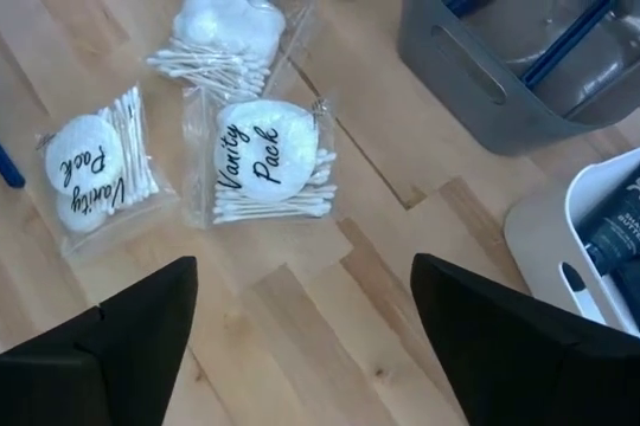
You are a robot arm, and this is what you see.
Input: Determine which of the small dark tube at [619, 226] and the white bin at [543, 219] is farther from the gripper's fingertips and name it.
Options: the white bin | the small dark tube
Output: the small dark tube
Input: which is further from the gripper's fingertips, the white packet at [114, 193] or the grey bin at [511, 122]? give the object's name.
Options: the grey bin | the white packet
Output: the white packet
